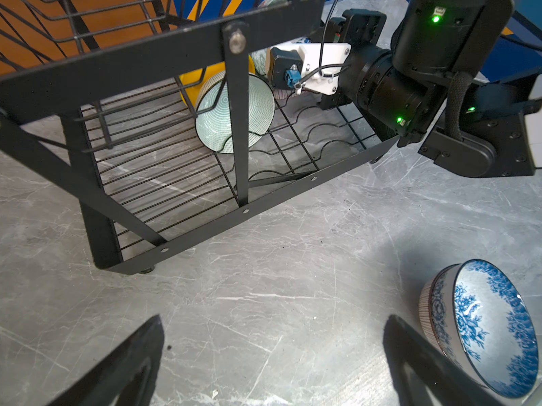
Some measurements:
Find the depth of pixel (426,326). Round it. 10 in
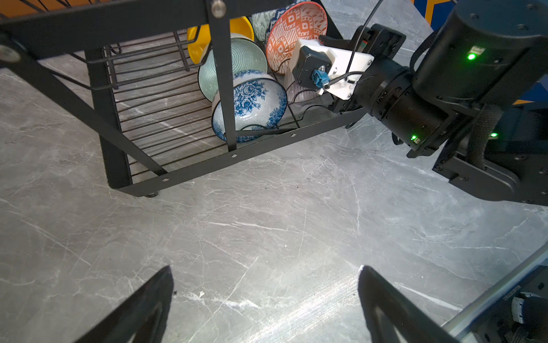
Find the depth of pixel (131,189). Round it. 10 in
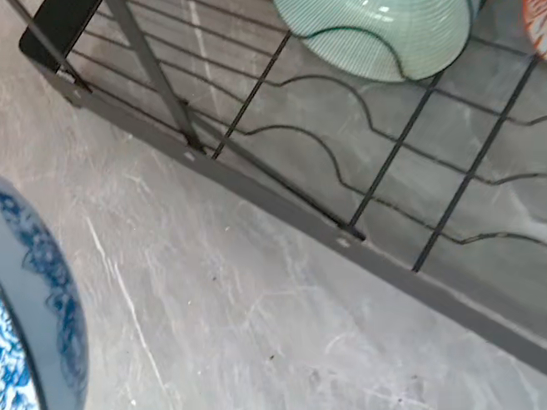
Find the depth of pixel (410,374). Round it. 14 in
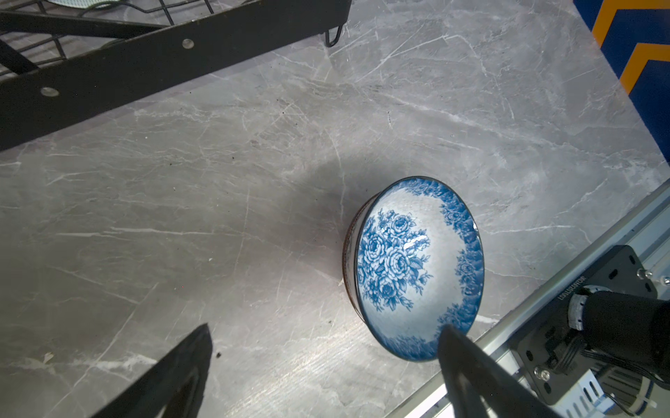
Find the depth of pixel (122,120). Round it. 9 in
